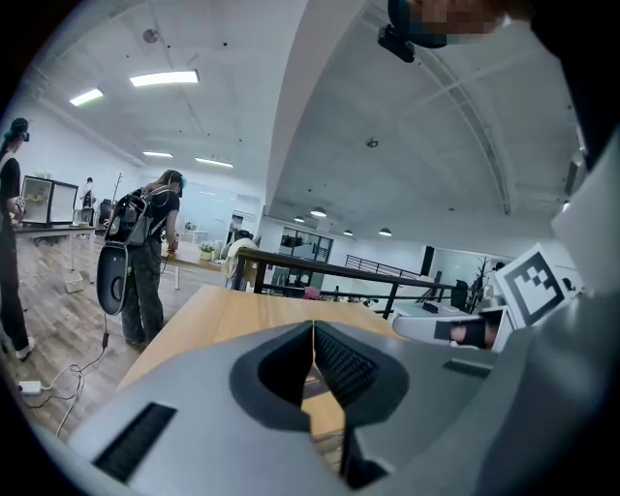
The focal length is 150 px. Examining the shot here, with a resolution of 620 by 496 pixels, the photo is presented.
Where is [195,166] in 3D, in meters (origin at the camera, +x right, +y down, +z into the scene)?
(-4.096, -2.975, 4.055)

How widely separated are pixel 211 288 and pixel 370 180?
4.37 m

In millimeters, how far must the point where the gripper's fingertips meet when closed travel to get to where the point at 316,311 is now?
798

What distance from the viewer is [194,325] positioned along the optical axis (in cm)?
41.7

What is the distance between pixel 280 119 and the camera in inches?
40.78

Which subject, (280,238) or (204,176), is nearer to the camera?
(204,176)

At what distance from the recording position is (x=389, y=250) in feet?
19.35

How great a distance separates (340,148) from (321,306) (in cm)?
335.3

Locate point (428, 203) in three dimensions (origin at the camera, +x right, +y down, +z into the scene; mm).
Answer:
(3816, -1420, 3770)

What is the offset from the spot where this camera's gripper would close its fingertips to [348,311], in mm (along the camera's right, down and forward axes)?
(260, 376, 816)

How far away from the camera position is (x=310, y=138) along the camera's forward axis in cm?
275.9

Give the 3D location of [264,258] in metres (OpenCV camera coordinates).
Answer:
(-0.298, 0.067, 0.964)

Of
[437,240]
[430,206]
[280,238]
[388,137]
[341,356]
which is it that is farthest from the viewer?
[280,238]

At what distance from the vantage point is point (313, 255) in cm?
710.2

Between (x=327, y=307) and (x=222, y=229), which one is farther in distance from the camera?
(x=222, y=229)

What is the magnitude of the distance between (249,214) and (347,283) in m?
5.32

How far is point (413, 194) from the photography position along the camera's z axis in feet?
11.99

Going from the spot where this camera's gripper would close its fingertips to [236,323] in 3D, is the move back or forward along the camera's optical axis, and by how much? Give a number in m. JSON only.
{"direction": "forward", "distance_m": 0.421}

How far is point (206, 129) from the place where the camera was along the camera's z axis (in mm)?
2871

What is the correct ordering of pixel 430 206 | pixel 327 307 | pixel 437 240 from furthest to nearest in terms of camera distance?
pixel 437 240
pixel 430 206
pixel 327 307

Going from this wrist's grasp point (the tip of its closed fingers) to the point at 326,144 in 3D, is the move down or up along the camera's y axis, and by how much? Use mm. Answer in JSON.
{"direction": "up", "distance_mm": 2397}

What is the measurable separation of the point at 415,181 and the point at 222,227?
6.00m

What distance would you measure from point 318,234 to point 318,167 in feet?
12.49

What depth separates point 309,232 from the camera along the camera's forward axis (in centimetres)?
718.7

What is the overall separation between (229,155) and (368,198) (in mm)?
5035

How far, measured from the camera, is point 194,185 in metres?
4.14

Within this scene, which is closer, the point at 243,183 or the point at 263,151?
the point at 263,151
